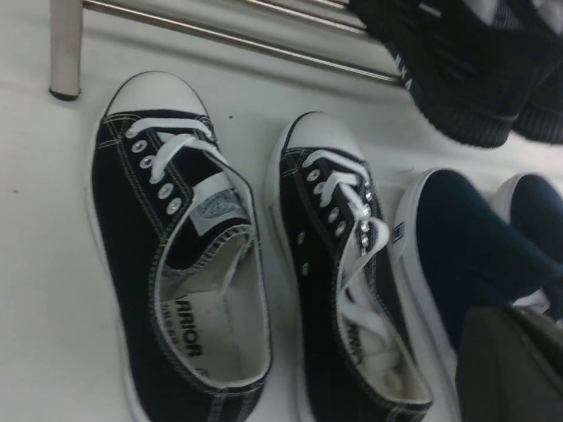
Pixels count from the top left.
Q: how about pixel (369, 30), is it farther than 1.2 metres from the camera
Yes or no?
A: No
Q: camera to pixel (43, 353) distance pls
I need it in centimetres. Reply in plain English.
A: Along the camera's viewing axis, pixel (43, 353) is 30.1 centimetres out.
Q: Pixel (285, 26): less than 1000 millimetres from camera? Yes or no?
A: Yes
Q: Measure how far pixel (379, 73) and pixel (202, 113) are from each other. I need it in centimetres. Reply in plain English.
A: Measured point to point, pixel (379, 73) and pixel (202, 113) are 23.9 centimetres apart.
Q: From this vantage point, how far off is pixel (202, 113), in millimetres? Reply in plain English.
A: The camera sees pixel (202, 113) at a depth of 389 millimetres.
